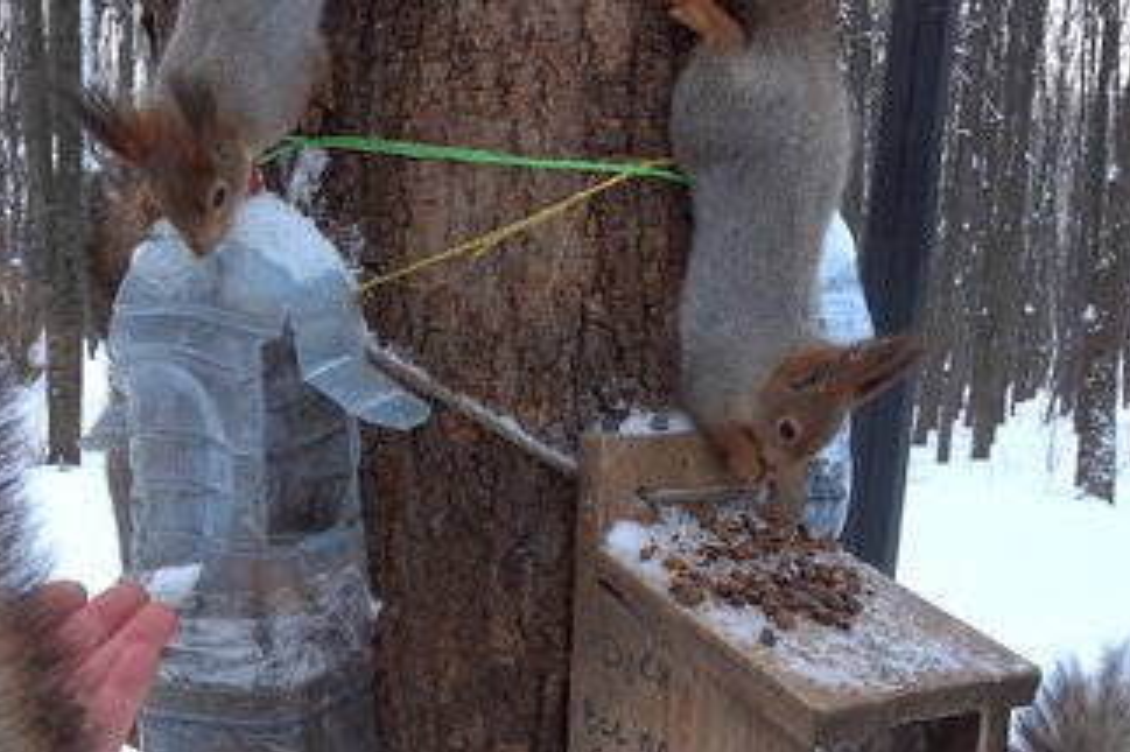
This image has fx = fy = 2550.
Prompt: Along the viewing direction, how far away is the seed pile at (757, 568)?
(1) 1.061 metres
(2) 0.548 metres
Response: 1

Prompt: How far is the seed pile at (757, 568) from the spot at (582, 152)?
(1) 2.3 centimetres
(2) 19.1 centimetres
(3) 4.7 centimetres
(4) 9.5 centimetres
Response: 2

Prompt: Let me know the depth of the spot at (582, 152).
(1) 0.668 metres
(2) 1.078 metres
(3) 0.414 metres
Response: 2

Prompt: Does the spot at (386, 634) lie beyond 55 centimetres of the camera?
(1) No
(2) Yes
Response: 2

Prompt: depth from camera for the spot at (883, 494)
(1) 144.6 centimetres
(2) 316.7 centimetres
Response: 1

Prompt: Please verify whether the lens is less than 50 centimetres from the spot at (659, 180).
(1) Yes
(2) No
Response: 2

